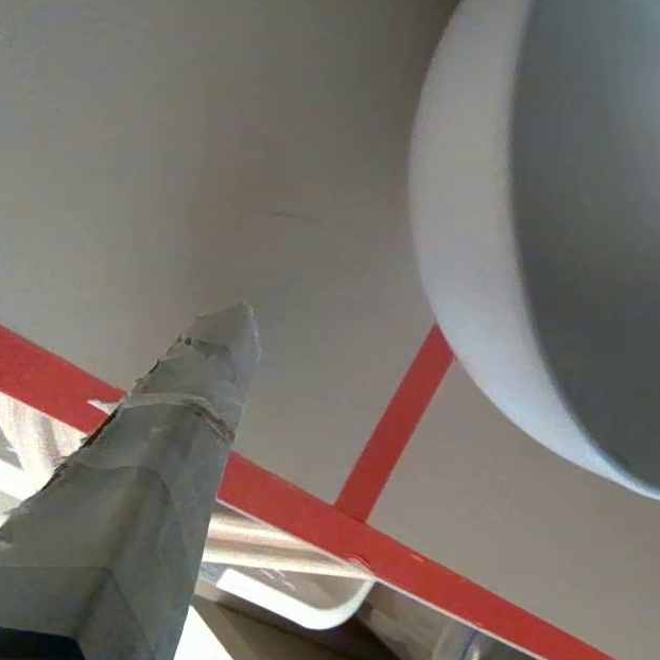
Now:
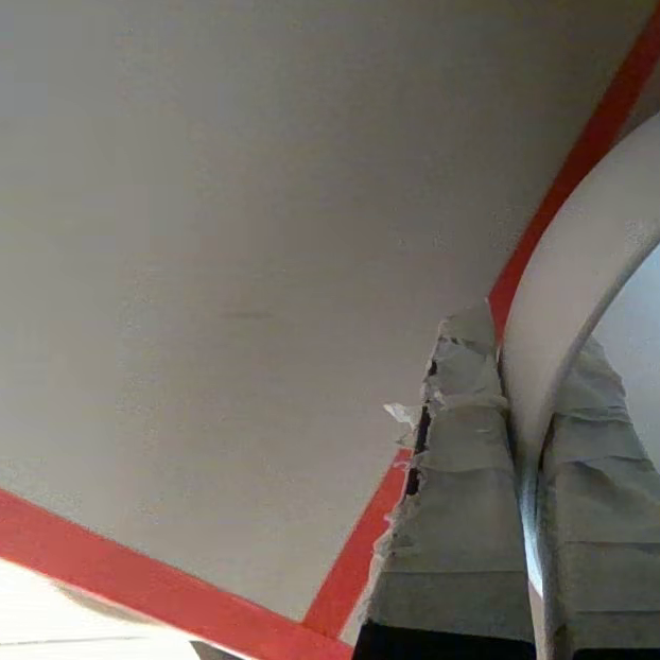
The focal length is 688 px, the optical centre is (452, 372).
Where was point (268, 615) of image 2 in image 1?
[307, 498]
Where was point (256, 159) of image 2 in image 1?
[297, 72]
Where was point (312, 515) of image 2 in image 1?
[346, 407]
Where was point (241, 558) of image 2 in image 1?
[284, 443]
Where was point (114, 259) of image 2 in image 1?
[175, 157]
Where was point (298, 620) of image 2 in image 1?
[331, 503]
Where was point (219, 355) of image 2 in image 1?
[265, 253]
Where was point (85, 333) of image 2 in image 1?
[150, 224]
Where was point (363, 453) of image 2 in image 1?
[390, 352]
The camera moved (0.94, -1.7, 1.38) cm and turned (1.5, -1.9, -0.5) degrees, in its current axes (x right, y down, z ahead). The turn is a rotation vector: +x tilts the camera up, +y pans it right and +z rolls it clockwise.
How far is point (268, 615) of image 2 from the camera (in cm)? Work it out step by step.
In image 1: (307, 498)
Lens distortion: small
With the camera's turn undone = (307, 498) rotated by (-1.5, 1.9, 0.5) degrees = (329, 515)
Parallax in y = 515 - 615 = -100 px
Pixels from centre = 515 - 372 = 143 px
Depth = (focal length * move down - pixels from centre * move ahead) / parallax = (688 * (-1.7) - 143 * 1.38) / (-100) = (-1169.6 - 197.34) / (-100) = -1366.94 / (-100) = 13.7 cm
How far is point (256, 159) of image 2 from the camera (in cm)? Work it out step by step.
In image 1: (297, 72)
Lens distortion: small
With the camera's turn undone = (297, 72) rotated by (-1.5, 1.9, 0.5) degrees = (325, 94)
Parallax in x = 325 - 256 = 69 px
Pixels from centre = 325 - 452 = -127 px
Depth = (focal length * move right - pixels from centre * move ahead) / parallax = (688 * 0.94 - (-127) * 1.38) / 69 = (646.72 - (-175.26)) / 69 = 821.98 / 69 = 11.9 cm
